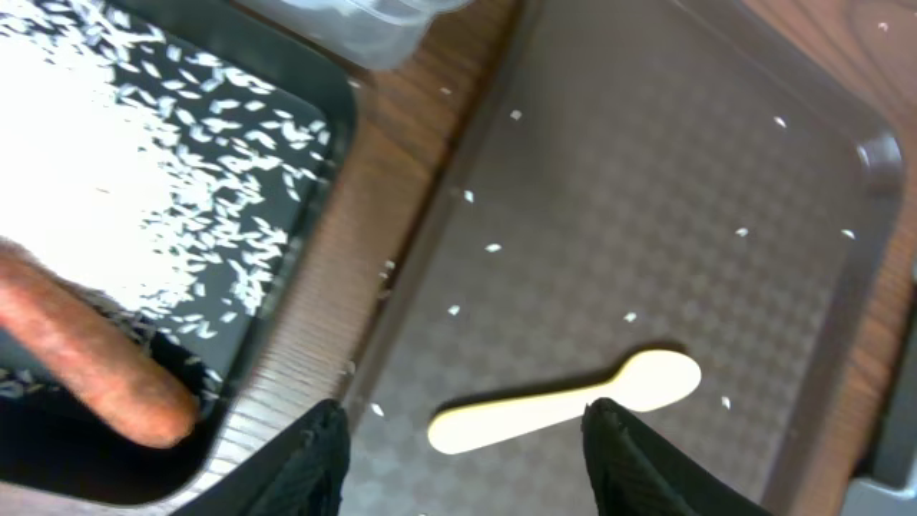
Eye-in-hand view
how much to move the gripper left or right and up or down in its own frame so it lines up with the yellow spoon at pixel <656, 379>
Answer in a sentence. It's 11.5 centimetres right and 11.1 centimetres down.
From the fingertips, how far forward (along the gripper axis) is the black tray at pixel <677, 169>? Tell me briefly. Around 20.7 centimetres forward.
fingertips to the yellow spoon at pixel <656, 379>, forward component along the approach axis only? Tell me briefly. About 14.3 centimetres.
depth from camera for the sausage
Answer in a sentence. The camera is 17.8 centimetres from the sausage.
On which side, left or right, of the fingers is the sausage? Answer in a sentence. For the sausage, it's left.
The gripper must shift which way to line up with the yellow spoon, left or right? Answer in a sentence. It's right for the yellow spoon.
